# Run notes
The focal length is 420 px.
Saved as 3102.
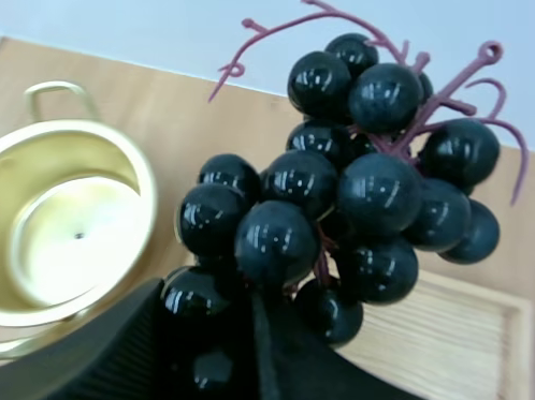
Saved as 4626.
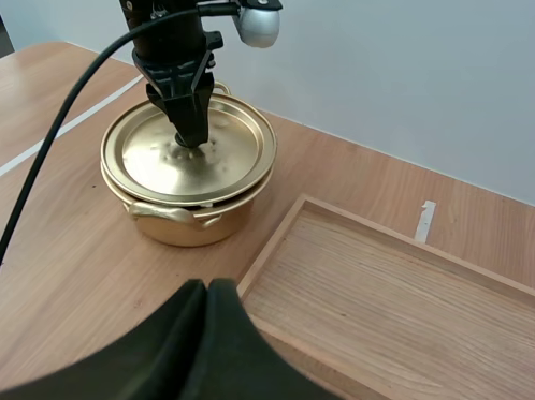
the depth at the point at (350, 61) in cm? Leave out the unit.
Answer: 48.4
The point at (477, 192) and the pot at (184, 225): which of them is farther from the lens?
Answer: point at (477, 192)
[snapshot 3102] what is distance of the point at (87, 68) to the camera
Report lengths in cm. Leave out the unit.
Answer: 45.3
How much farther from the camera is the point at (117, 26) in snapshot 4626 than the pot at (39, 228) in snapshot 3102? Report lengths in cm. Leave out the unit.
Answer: 25.2
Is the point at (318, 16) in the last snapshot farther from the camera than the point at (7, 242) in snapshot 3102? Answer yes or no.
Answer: yes
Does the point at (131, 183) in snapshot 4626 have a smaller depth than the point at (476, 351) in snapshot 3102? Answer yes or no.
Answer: no
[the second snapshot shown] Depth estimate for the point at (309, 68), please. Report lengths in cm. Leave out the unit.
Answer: 51.4
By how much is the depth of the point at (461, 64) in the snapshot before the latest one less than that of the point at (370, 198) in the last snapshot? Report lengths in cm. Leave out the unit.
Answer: 15.7
